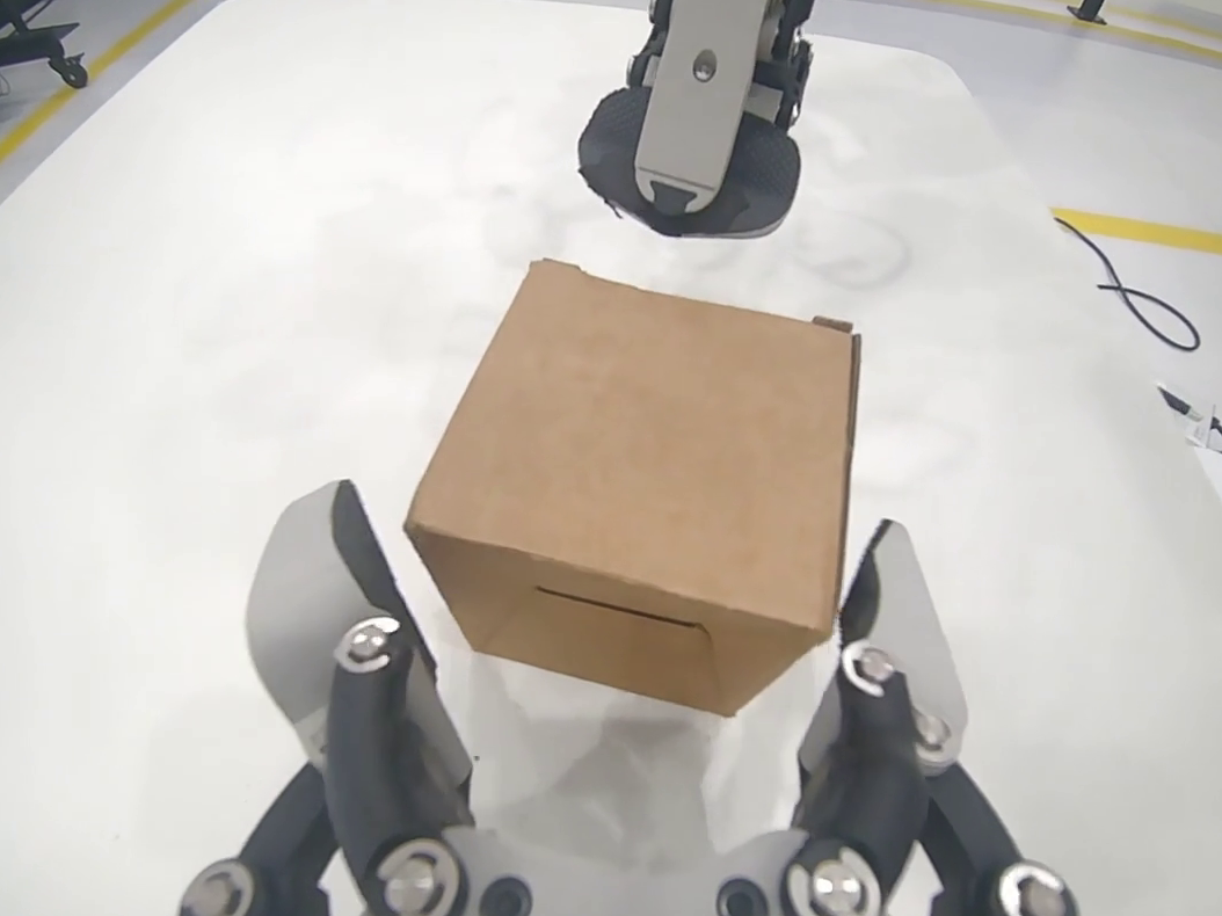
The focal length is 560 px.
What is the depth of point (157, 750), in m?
0.14
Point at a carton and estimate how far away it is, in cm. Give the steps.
Pixel: (642, 473)
Edges: (444, 433), (845, 536)
Size in pixels = sqrt((845 - 444)^2 + (536 - 433)^2) = 414 px
Actual size ≈ 7.7 cm
Depth = focal length * actual size / size in pixels = 560 * 7.7 / 414 = 10.4 cm
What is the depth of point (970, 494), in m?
0.21
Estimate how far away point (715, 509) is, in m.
0.10
